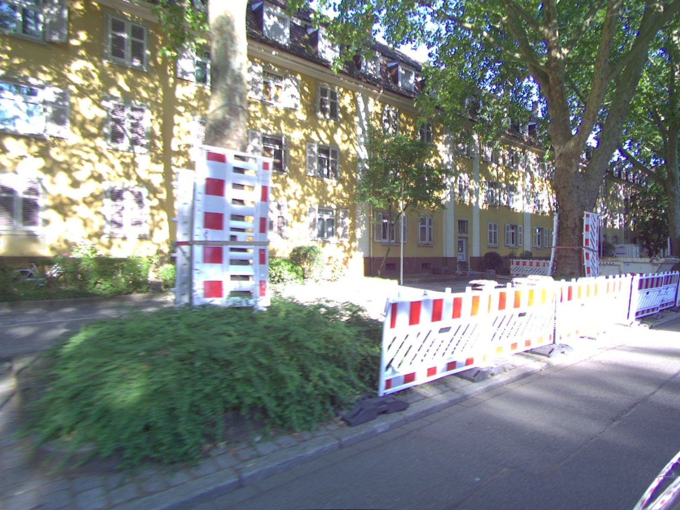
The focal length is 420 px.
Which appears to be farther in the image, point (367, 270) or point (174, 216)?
point (367, 270)

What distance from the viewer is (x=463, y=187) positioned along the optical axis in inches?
1100

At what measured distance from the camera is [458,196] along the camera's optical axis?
1085 inches

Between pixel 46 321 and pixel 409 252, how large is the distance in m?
19.0

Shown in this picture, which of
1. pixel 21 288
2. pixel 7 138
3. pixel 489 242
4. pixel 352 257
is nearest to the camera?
pixel 21 288

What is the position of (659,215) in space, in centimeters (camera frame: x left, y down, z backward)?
(-3919, -461, -5099)

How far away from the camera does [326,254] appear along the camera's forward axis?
20.8 m

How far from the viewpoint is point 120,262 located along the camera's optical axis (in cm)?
1186

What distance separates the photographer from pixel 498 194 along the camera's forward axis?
30991 mm

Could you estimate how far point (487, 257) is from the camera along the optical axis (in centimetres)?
2843

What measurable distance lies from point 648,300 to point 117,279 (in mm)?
13720

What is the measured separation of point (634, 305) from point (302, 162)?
566 inches

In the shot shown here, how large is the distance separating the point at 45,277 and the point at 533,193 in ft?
110

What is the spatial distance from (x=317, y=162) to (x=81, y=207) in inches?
399

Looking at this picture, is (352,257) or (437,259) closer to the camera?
(352,257)

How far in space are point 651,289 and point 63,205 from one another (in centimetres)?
1750

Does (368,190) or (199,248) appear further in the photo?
(368,190)

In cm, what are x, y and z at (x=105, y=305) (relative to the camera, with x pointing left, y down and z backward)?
(613, 126, -1117)

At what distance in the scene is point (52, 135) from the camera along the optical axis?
13.7 meters

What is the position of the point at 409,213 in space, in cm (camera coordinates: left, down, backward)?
(-412, -238, -2470)

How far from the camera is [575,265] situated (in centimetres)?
1232

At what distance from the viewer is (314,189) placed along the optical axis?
20.3m

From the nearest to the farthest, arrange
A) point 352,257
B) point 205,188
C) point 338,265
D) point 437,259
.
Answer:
point 205,188, point 338,265, point 352,257, point 437,259
